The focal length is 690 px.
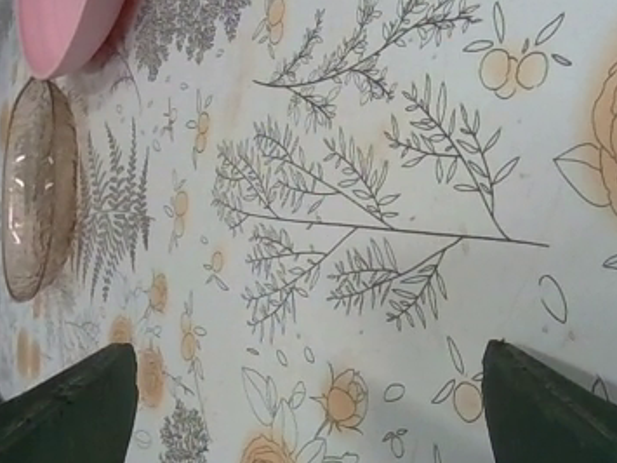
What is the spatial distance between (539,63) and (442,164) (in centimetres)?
3.4

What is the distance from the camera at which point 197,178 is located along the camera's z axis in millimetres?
283

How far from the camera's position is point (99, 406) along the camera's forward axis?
12.2 centimetres

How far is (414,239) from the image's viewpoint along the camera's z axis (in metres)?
0.18

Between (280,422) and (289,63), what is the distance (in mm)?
118

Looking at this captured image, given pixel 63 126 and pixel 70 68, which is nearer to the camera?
pixel 70 68

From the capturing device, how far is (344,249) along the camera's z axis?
7.87 inches

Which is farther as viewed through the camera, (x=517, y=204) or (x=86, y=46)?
(x=86, y=46)

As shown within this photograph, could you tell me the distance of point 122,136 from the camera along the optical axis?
0.36 meters

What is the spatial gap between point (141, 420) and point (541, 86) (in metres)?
0.24

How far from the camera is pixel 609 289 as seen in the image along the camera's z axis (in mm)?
131

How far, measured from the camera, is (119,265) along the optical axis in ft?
1.16

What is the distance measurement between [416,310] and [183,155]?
156mm

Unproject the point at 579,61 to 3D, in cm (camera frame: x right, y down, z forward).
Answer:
(5.5, -3.4, 14.0)

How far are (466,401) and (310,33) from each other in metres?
0.13

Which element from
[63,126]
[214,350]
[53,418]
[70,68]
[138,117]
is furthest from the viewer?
[63,126]

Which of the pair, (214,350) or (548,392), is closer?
(548,392)

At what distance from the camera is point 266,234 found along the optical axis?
0.24m

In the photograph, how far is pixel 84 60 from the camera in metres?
0.37

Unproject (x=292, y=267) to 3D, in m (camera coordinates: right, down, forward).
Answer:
(-0.005, 0.012, 0.222)

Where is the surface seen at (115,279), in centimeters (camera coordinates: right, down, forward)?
(-10.1, 2.5, 35.7)

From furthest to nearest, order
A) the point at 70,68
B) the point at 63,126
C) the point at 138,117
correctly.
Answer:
the point at 63,126, the point at 70,68, the point at 138,117

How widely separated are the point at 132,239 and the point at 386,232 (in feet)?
0.62
